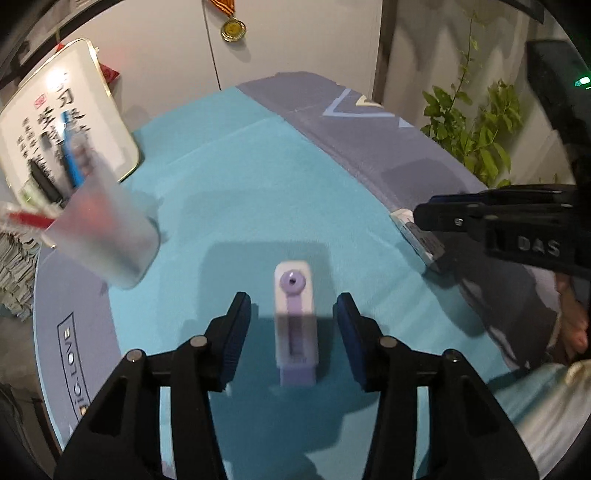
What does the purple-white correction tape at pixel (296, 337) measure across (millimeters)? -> The purple-white correction tape at pixel (296, 337): about 23 mm.
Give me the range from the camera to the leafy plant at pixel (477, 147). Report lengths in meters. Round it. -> Depth: 0.39 m.
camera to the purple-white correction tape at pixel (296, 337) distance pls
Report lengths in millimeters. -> About 119 mm.
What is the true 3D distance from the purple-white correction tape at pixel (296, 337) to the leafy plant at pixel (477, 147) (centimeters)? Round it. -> About 59 cm apart.
